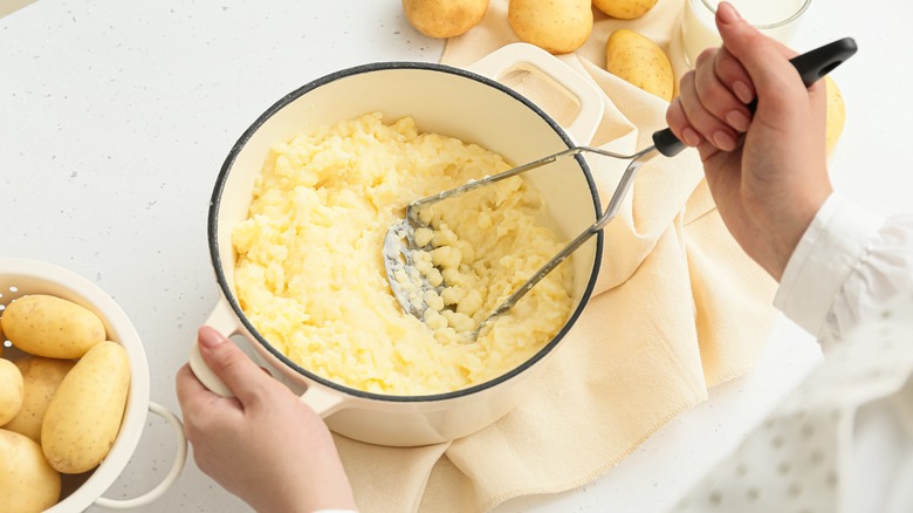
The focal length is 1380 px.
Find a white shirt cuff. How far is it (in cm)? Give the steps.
Pixel: (824, 261)
Edges: (793, 320), (856, 205)
Size in pixels = √((856 - 793)² + (320 - 205)²) = 131 px
Physical size ≈ 6.9 cm
Depth = focal length × physical size / size in pixels = 1380 × 6.9 / 131 = 72.7 cm
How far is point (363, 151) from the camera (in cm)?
86.6
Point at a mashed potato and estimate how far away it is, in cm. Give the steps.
Pixel: (347, 268)
Edges: (246, 219), (569, 308)
Size in pixels = √((569 - 246)² + (308 - 219)²) = 335 px
Physical size ≈ 20.3 cm
Depth = focal length × physical size / size in pixels = 1380 × 20.3 / 335 = 83.6 cm
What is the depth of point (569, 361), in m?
0.86
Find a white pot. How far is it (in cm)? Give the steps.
Pixel: (447, 117)
Edges: (307, 402), (524, 47)
Size in pixels = √((524 - 307)² + (402 - 47)²) = 416 px
Physical size ≈ 25.1 cm
Depth = focal length × physical size / size in pixels = 1380 × 25.1 / 416 = 83.3 cm
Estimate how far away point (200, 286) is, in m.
0.87
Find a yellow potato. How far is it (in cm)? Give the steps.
Pixel: (87, 410)
Edges: (60, 471), (116, 343)
Size in pixels = √((116 - 60)² + (471 - 343)²) = 140 px
Physical size ≈ 7.2 cm
Depth = focal length × physical size / size in pixels = 1380 × 7.2 / 140 = 71.0 cm
